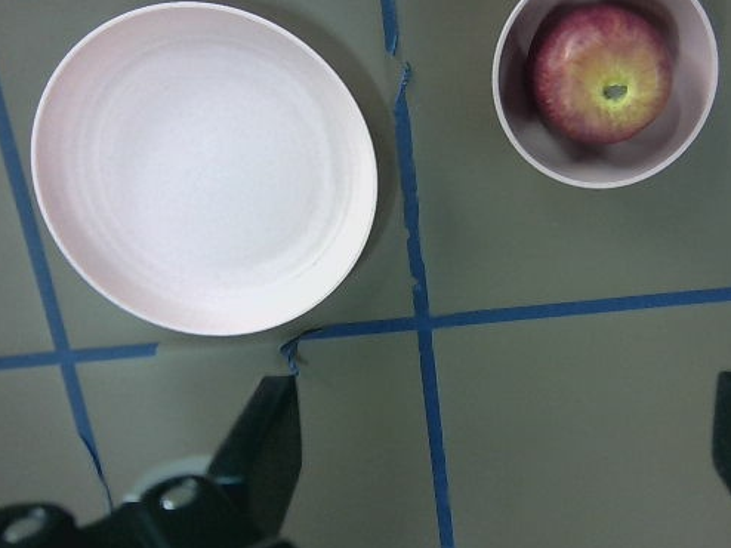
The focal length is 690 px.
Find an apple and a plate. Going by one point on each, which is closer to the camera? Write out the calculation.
Apple: pixel (598, 61), depth: about 34.9 cm
Plate: pixel (203, 165), depth: about 42.0 cm
Compare the depths: 34.9 < 42.0
Closer: apple
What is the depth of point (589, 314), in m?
0.461
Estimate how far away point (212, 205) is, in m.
0.426
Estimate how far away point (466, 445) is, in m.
0.484
